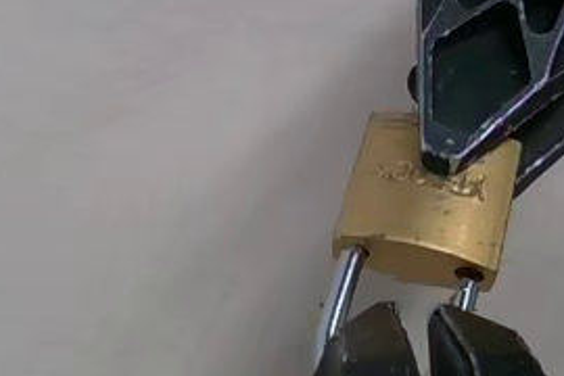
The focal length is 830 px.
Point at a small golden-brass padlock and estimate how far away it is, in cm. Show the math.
Location: (427, 226)
Opposite edges: (348, 183), (507, 222)
Apparent span = √((507 - 348)² + (222 - 183)²) = 164 px
Real span ≈ 2.2 cm
Depth = focal length · real span / apparent span = 830 · 2.2 / 164 = 11.1 cm
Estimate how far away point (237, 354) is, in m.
0.231
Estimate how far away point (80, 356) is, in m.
0.221
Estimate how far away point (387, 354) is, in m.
0.083
